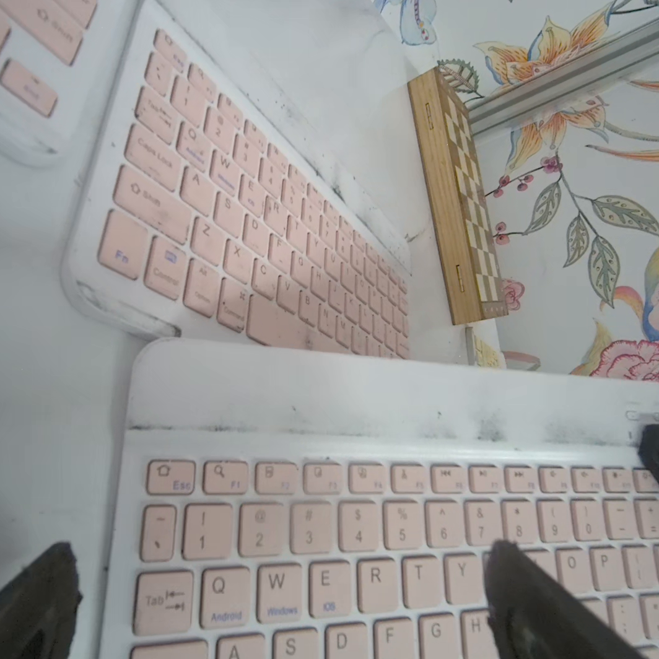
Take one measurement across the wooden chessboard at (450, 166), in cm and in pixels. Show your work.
Actual span ≈ 23.7 cm
Opposite edges: (432, 69), (480, 319)
Apparent span = √((480 - 432)² + (319 - 69)²) = 255 px
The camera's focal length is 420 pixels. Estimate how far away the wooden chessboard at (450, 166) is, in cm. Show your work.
Distance from the camera = focal length × actual span / apparent span = 420 × 23.7 / 255 = 39.0 cm
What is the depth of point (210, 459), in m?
0.12
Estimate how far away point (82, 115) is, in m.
0.13
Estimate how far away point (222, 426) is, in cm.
12.8
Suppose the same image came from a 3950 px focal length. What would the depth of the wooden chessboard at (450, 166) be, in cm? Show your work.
Distance from the camera = focal length × actual span / apparent span = 3950 × 23.7 / 255 = 367.1 cm
